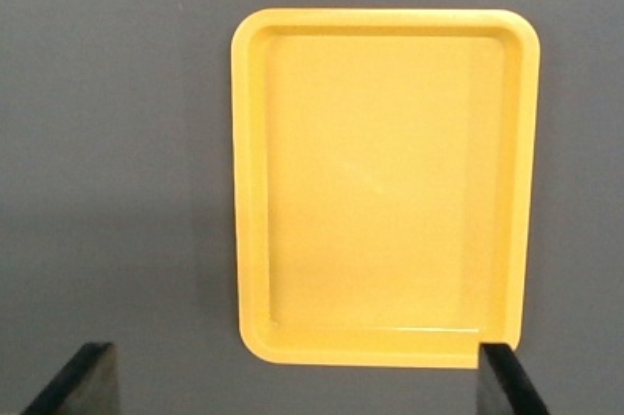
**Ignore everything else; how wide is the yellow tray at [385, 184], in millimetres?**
It's about 264 millimetres across.

